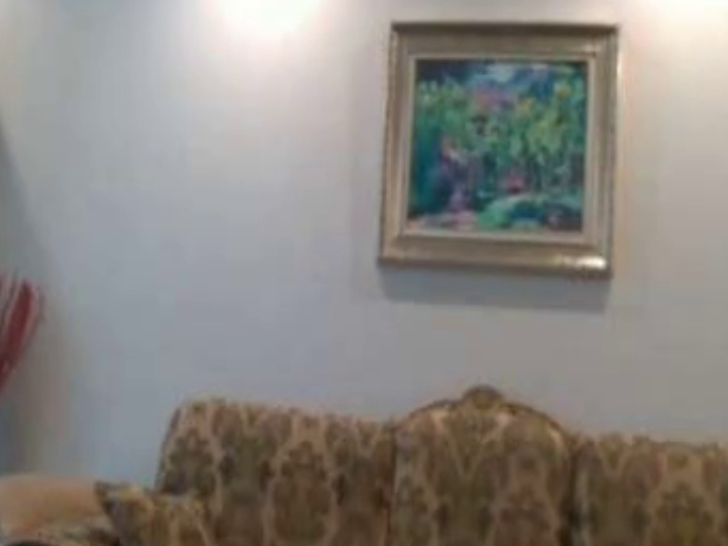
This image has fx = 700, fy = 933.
(1) How far off is the spot at <82, 184> from the spot at <178, 220>, in metres? Just the number.
Solution: 0.41
(2) Length of the straight line joining the spot at <472, 478> and the spot at <171, 28>, in metres? Just the number.
Solution: 1.70
(3) What's the distance to the spot at <370, 143> from the camera position, in metres? Just the number.
Solution: 2.49
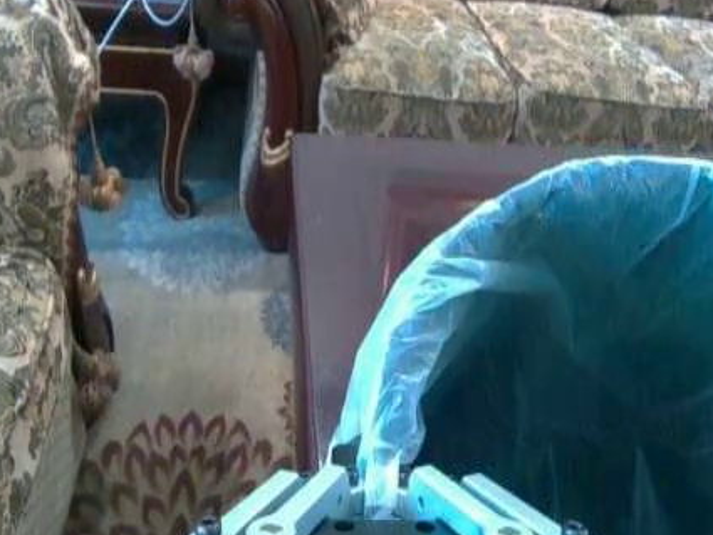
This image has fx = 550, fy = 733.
(4) How far off is the spot at <341, 302> from the spot at <579, 88>, in metres? Just the number.
Solution: 1.02
(5) Length of the straight line joining the spot at <586, 74> and the spot at <61, 32>, in metres? Just the number.
Solution: 1.26
(6) What's the distance to the spot at <579, 88> from the camera position, in metres? Just the number.
Solution: 1.44
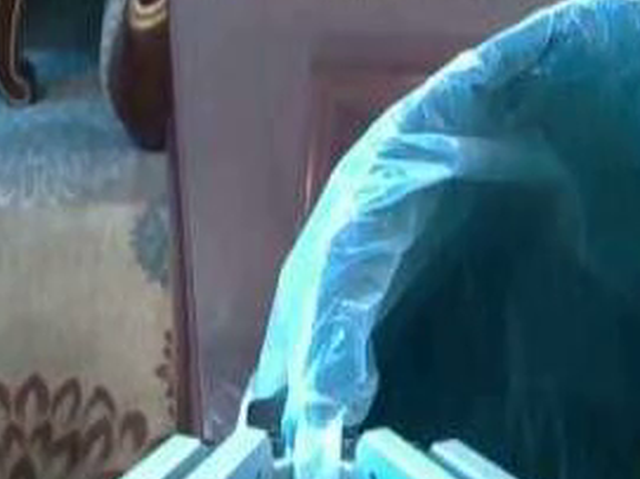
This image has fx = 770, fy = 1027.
(7) How far off is the spot at <74, 440> from the spot at <50, 340>, in metres? Just the number.
Solution: 0.15
(8) Length of the straight line joining the spot at <369, 24> and the spot at <60, 192>, in metres? Just the number.
Solution: 0.72
(9) What's the distance to the spot at <473, 121> from the camera position, in metres? Just the number.
Solution: 0.20
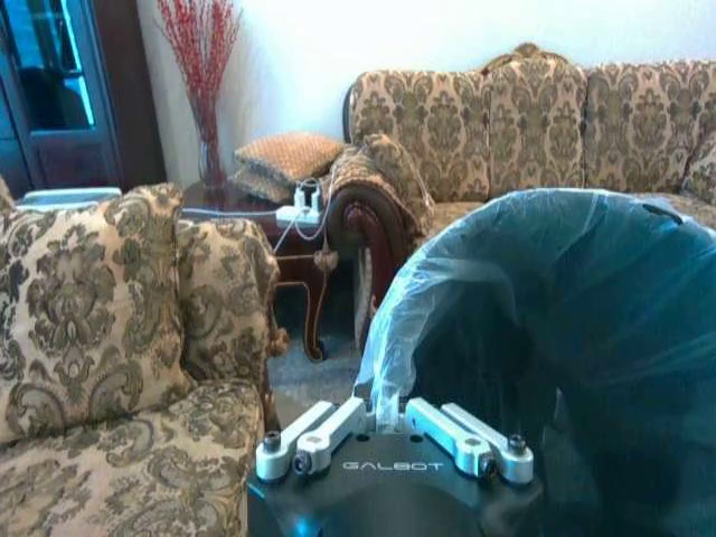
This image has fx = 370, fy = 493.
(10) How far off is the spot at <152, 348> from the spot at <501, 104>, in metres? Just the number.
Solution: 1.80
(11) Length of the straight line joining the spot at <624, 215> and the spot at <669, 258>, in metres? Just the number.
Solution: 0.03
(12) What's the distance to the spot at <501, 104> from the camera position, in metres? Just the number.
Solution: 1.89
